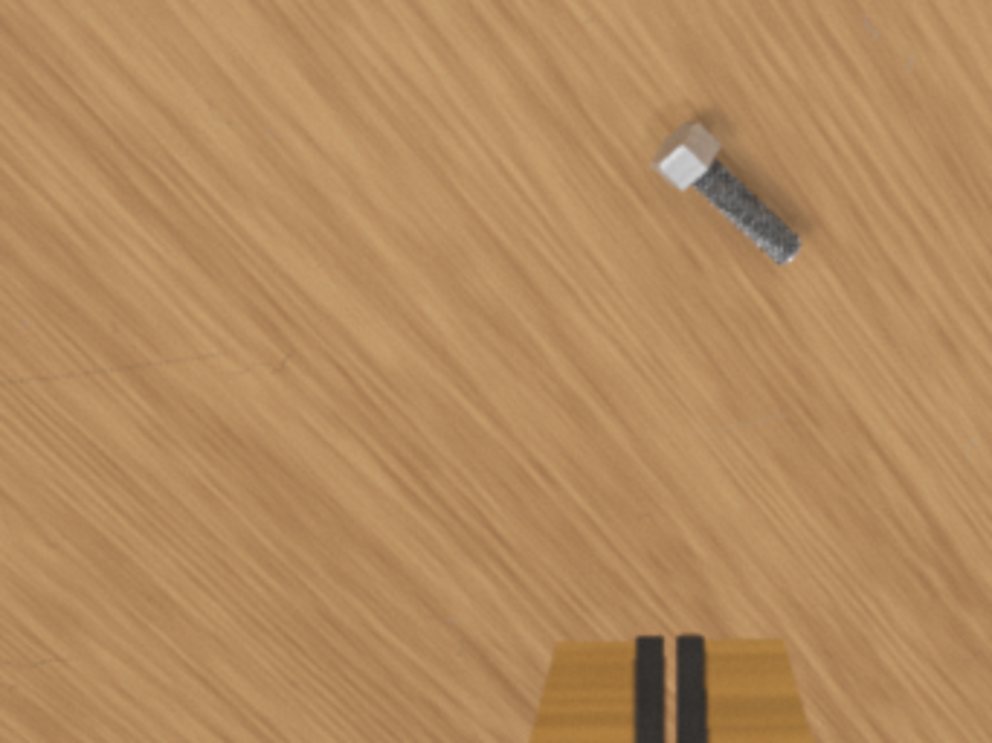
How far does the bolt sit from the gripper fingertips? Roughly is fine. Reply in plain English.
I estimate 113 millimetres.
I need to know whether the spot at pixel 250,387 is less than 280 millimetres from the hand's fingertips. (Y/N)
Y.
